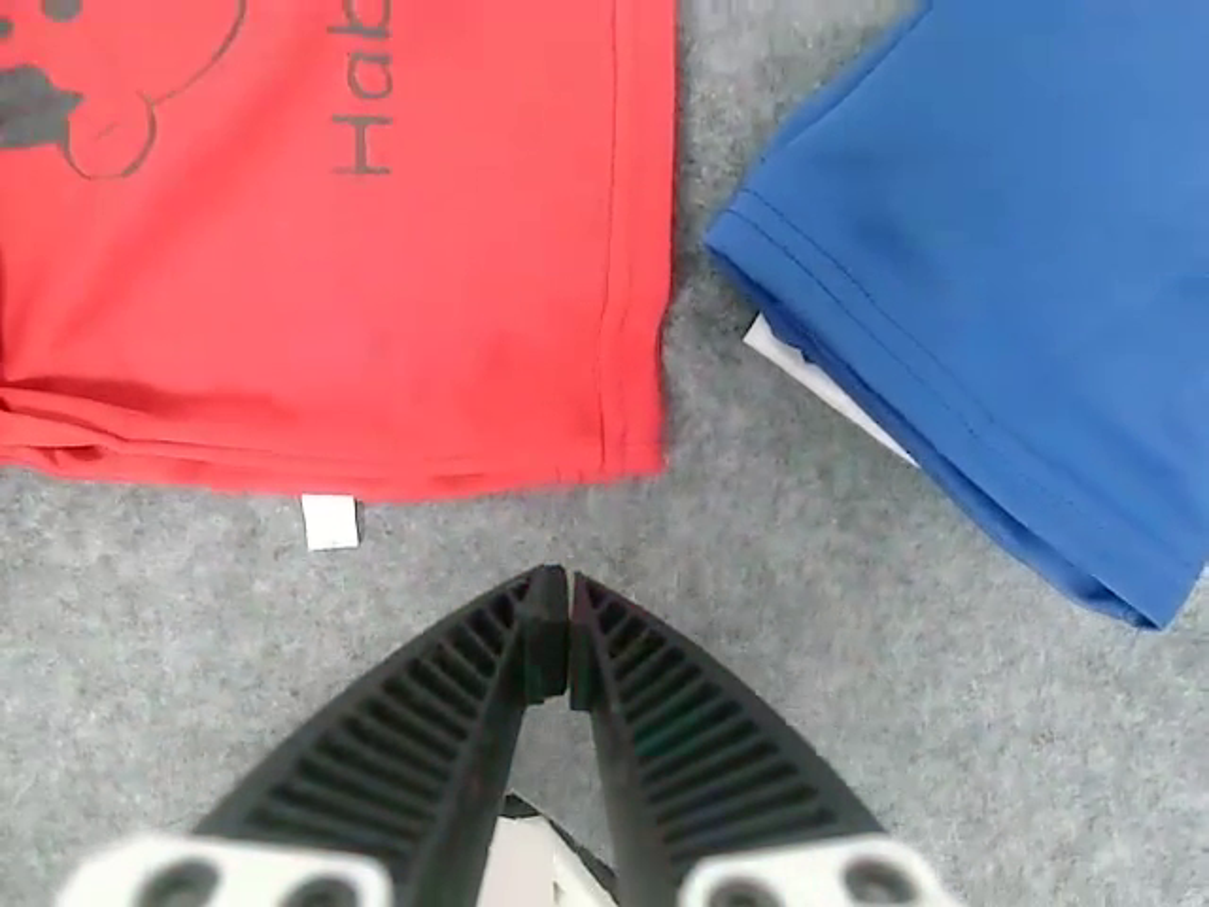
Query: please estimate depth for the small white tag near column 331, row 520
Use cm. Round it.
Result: ~24 cm
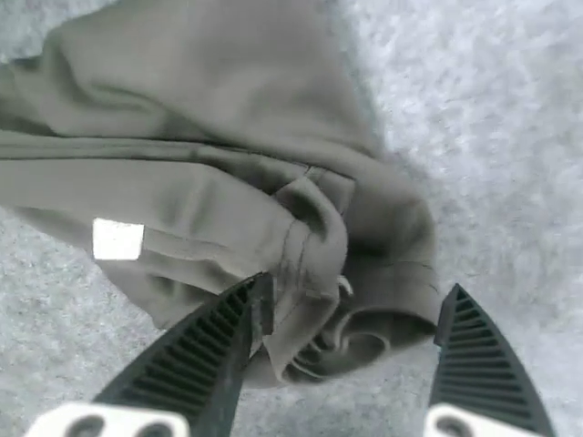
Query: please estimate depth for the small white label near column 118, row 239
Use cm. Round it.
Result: ~16 cm
